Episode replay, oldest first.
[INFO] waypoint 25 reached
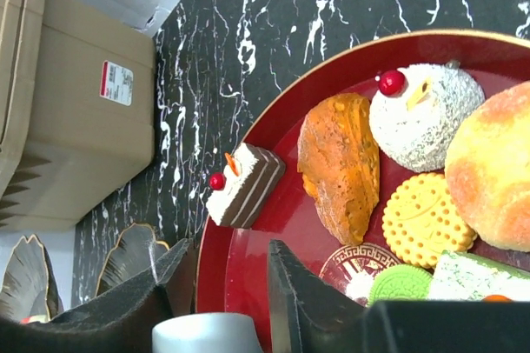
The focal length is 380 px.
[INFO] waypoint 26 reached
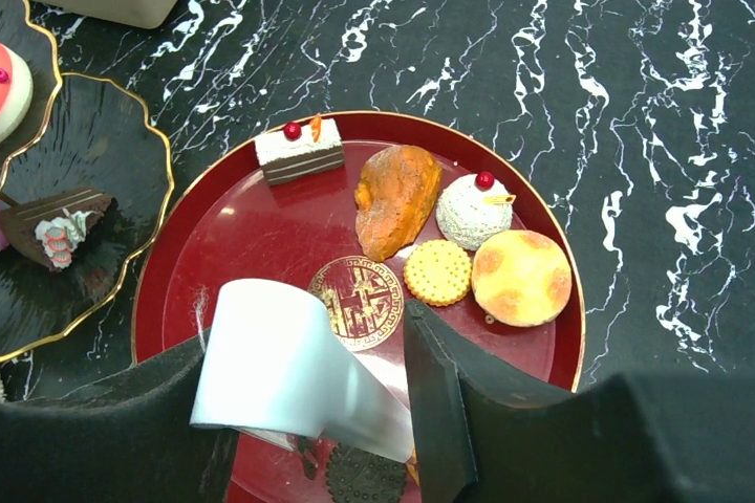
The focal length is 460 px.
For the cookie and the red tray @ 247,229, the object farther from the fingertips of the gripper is the red tray.
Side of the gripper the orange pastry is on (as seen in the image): right
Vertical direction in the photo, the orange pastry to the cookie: down.
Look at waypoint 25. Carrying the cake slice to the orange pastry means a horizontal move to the right in the frame.
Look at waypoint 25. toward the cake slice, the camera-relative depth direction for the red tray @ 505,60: farther
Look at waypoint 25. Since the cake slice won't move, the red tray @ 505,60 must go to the left in the image to meet it.
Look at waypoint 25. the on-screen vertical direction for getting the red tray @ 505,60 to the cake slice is down
